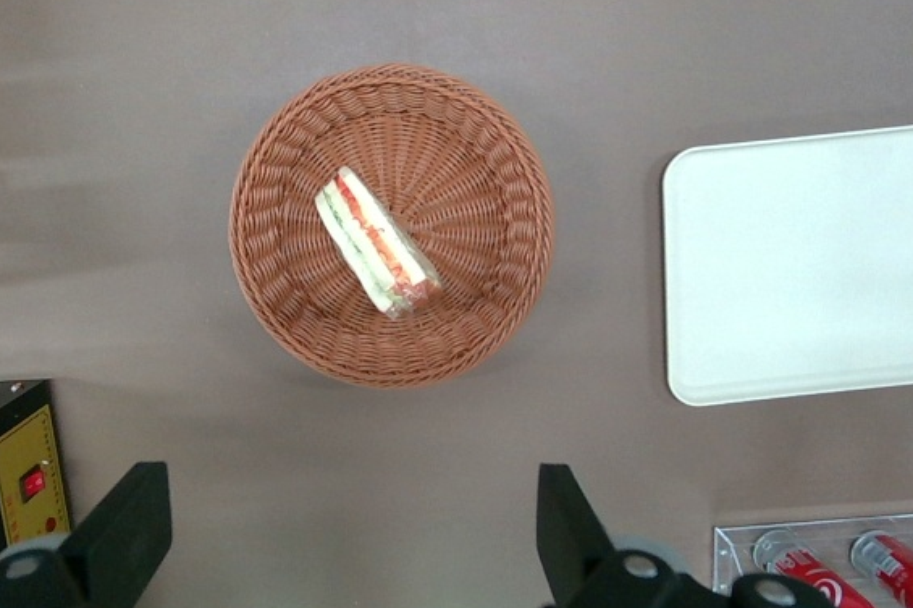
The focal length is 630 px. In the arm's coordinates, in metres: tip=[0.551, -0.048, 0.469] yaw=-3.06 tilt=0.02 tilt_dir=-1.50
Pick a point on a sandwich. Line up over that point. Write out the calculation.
Sandwich: pixel (398, 278)
Spot straight below the gripper: (387, 273)
Offset right in the image ≈ 0.009 m
Offset up in the image ≈ -0.004 m
Image right, in the arm's axes = (cos(yaw), sin(yaw)) = (cos(-3.06), sin(-3.06)) = (-0.997, -0.082)
Image up, in the arm's axes = (-sin(yaw), cos(yaw)) = (0.082, -0.997)
Move = offset right × image right + offset up × image up = 0.009 × (-0.997, -0.082) + (-0.004) × (0.082, -0.997) = (-0.009, 0.003) m
Target = tip + move = (0.551, -0.048) + (-0.009, 0.003) = (0.542, -0.045) m
Length of the move = √((-0.009)² + 0.003²) = 0.009 m
Lined up to begin with (within 0.02 m)? 0.009 < 0.02, so yes
